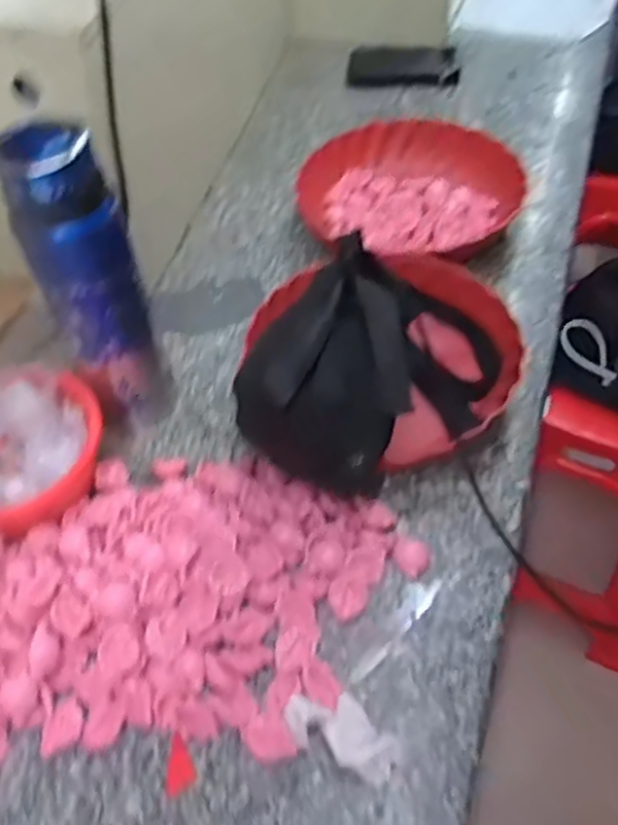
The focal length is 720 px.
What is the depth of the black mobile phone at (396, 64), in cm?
102.4
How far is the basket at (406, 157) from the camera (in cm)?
81.7
